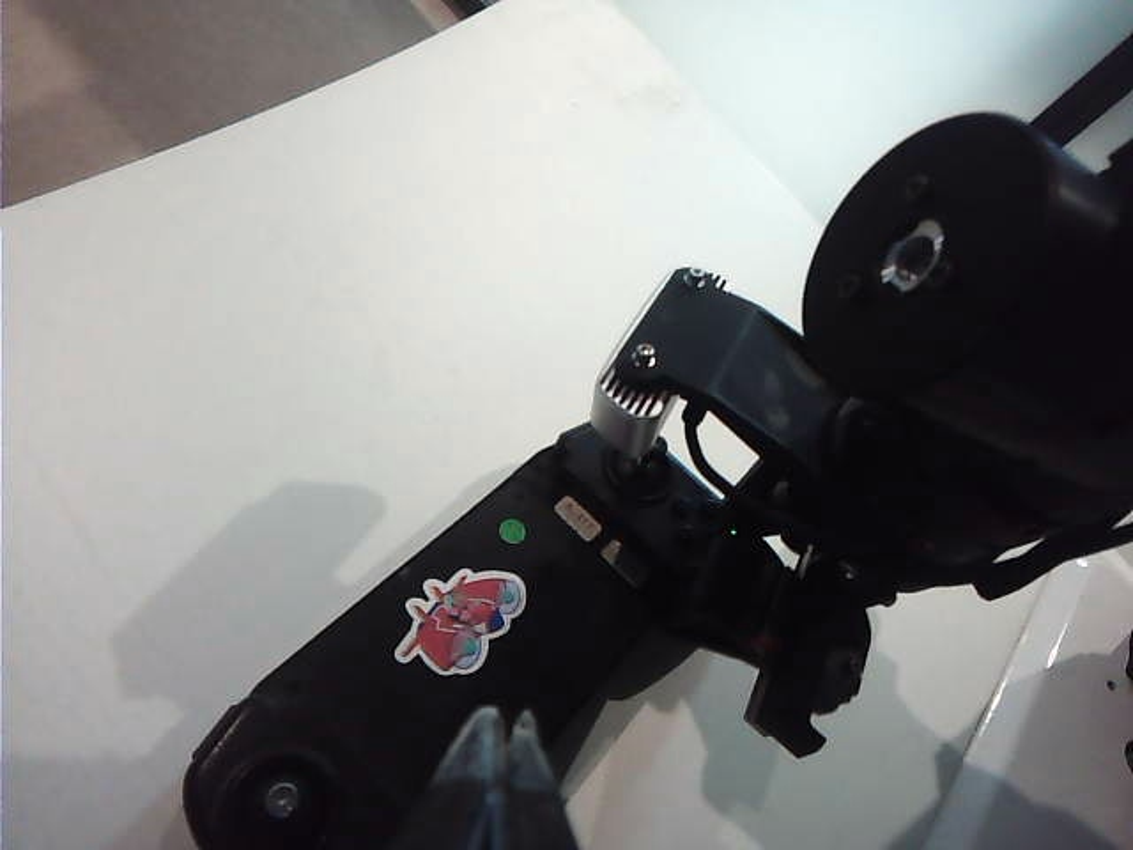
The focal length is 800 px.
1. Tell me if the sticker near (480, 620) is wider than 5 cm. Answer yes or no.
no
